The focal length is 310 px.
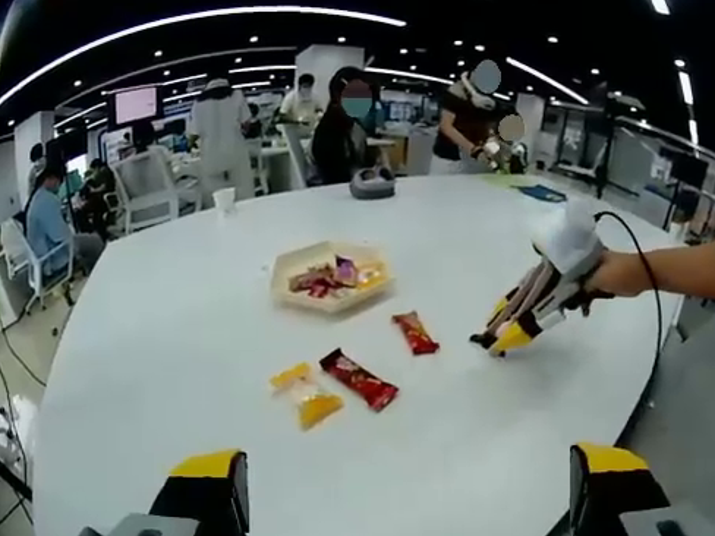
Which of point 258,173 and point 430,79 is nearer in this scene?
point 258,173

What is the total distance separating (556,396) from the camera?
295 millimetres

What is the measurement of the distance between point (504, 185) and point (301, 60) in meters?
5.23

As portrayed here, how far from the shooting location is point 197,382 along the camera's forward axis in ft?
1.11

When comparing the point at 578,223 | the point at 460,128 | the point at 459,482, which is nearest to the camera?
the point at 459,482

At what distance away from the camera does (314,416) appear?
0.29 m

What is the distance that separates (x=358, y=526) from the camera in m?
0.19

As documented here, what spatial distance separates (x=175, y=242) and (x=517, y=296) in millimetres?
833

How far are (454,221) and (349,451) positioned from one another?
0.70m

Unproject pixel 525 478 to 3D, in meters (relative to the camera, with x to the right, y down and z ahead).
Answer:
(0.154, 0.197, 0.211)

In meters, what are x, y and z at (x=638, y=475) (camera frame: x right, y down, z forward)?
(0.083, 0.061, 0.048)

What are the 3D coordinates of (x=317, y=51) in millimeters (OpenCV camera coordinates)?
(-889, -3981, 4680)

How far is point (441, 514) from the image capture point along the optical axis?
0.19m

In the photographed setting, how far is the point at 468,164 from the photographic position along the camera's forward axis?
158.3 cm

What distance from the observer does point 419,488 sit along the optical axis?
220 mm

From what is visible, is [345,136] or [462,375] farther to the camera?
[345,136]

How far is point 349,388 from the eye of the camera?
0.33 meters

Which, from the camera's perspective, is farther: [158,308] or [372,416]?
[158,308]

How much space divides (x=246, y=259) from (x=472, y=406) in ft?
1.72

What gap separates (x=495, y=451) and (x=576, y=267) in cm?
21.6

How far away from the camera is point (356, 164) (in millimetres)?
1453

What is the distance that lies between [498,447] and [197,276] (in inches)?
23.72

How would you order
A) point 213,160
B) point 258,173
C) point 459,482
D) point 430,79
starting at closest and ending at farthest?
point 459,482, point 213,160, point 258,173, point 430,79
